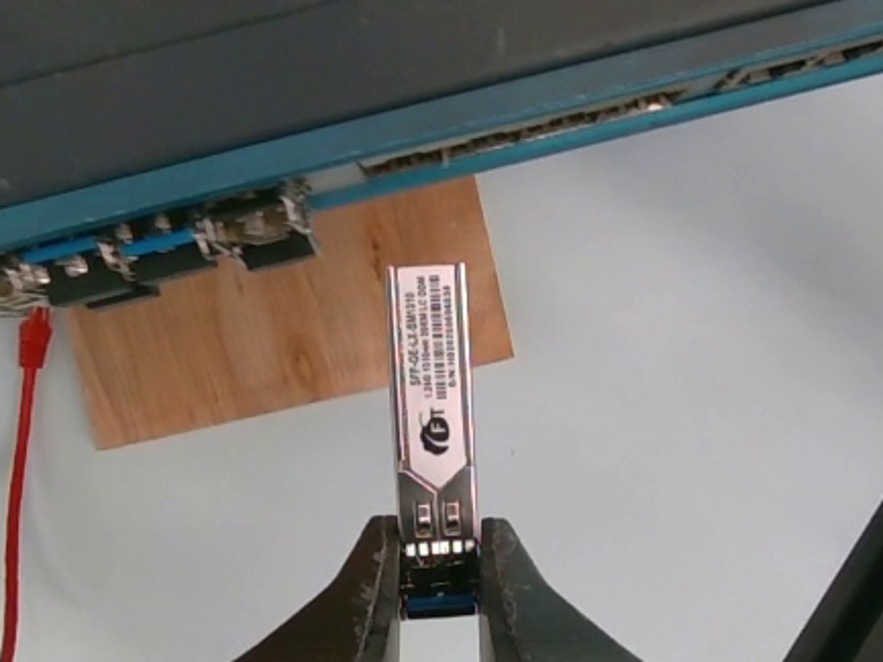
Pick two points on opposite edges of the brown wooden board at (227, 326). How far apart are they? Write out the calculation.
Real size ~ 21.8 cm
Edges: (76, 361), (494, 266)
Size in pixels = sqrt((494 - 76)**2 + (361 - 266)**2) = 429 px
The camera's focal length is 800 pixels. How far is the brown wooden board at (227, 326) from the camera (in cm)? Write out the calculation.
Depth = focal length * real size / size in pixels = 800 * 21.8 / 429 = 40.7 cm
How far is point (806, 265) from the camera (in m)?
0.427
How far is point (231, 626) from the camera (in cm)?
42.4
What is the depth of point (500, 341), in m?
0.413
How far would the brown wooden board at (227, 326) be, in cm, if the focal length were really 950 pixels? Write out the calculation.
Depth = focal length * real size / size in pixels = 950 * 21.8 / 429 = 48.3 cm
